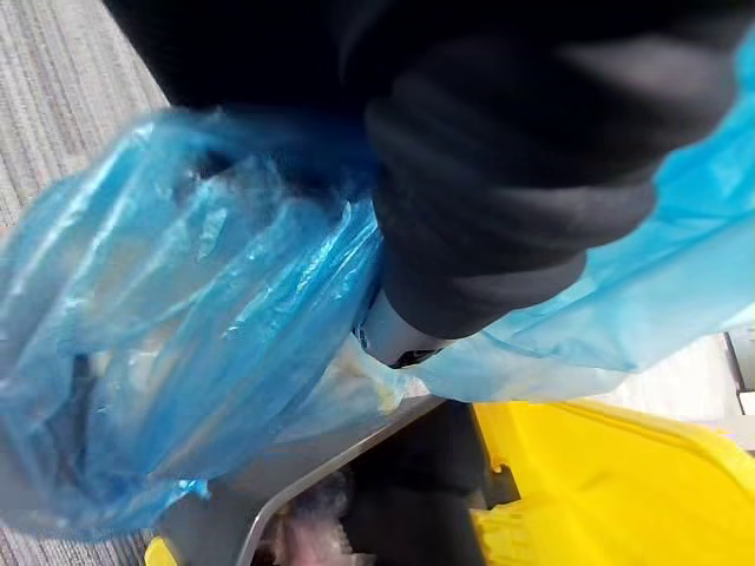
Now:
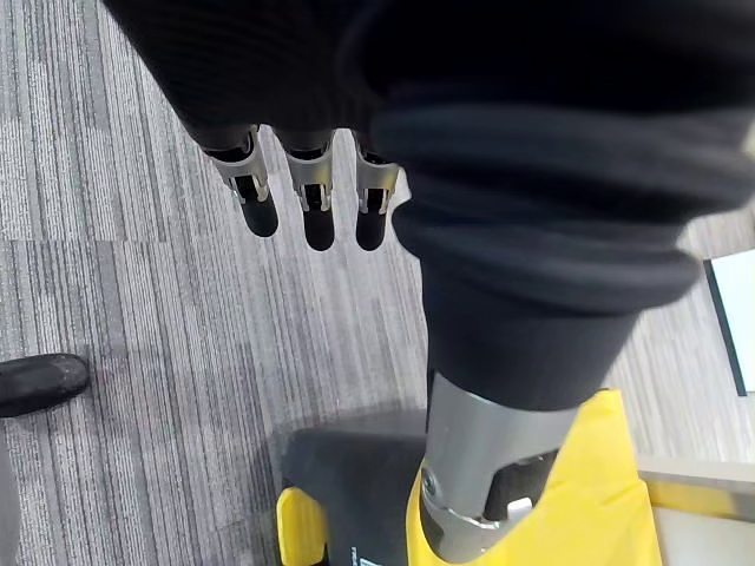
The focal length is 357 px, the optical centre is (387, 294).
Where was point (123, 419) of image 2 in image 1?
out of view
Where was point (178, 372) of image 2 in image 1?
out of view
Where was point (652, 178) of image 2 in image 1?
on the gripper
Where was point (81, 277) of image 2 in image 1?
out of view
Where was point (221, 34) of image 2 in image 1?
on the gripper
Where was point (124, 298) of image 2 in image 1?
out of view
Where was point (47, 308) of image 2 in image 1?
out of view
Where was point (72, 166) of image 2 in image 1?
out of view
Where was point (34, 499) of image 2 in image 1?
out of view
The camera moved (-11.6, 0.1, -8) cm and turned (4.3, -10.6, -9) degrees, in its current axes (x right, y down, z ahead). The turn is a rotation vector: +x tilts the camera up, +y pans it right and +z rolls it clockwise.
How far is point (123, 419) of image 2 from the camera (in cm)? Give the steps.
In image 1: out of view, so can't triangulate
Depth ≈ 50.6 cm
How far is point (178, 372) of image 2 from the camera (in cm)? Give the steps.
In image 1: out of view, so can't triangulate
Depth ≈ 54.9 cm
